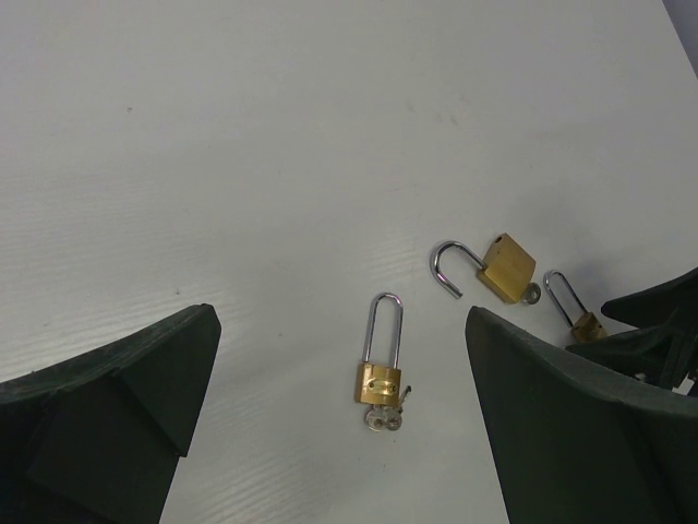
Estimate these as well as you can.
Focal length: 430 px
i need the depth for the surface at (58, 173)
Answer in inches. About 9.9 inches.
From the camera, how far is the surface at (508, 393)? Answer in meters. About 0.111 meters.
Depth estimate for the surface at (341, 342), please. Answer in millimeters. About 297 millimeters.
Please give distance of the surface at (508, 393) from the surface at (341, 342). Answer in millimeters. About 193 millimeters.
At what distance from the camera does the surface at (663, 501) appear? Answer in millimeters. About 60 millimeters.
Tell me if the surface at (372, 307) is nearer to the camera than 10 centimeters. No.
